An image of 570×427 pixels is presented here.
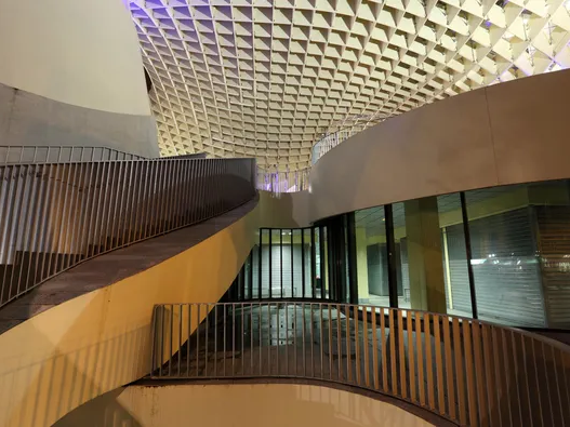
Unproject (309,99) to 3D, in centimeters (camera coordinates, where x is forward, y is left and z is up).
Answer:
(2557, -198, 900)

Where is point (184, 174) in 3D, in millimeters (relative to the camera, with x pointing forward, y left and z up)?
(7717, 2392, 926)

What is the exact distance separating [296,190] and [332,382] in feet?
35.2

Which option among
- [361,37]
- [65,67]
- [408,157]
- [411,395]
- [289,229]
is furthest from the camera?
[361,37]

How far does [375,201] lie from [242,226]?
3552 mm

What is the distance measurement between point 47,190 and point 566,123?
8.96 meters

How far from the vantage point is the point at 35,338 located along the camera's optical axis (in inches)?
140

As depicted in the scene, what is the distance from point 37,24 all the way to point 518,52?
22.4 m

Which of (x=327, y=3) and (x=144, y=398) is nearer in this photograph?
(x=144, y=398)

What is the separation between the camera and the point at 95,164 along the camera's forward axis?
5968 millimetres

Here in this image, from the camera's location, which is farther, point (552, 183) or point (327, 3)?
point (327, 3)

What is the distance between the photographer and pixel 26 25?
26.8ft

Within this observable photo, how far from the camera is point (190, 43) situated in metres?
21.0

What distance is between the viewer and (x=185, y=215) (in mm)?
7646

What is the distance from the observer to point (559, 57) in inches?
691

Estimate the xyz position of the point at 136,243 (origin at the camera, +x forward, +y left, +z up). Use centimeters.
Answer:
(627, 286, -59)

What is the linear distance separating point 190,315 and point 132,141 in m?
7.79

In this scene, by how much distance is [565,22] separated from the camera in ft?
51.5

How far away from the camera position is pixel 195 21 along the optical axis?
18815mm

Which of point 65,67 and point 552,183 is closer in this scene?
point 552,183

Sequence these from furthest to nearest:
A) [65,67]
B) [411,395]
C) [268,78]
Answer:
[268,78]
[65,67]
[411,395]

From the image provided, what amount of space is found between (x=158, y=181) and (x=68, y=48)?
19.2 ft

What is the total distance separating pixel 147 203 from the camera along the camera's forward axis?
6702 mm
